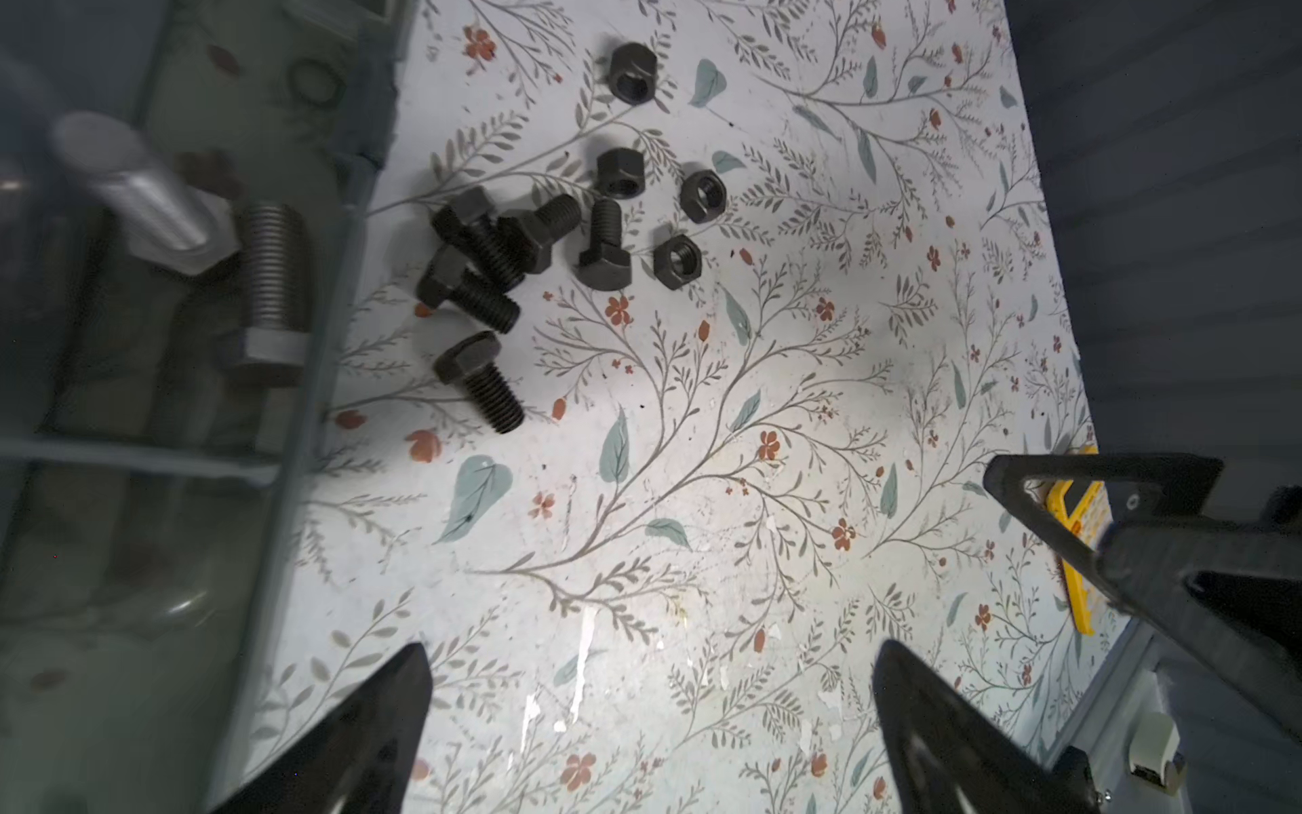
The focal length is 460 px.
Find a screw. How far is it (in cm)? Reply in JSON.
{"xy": [463, 365], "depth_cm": 15.6}
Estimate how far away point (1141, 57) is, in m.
0.393
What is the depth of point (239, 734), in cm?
13.7
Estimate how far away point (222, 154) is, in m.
0.143
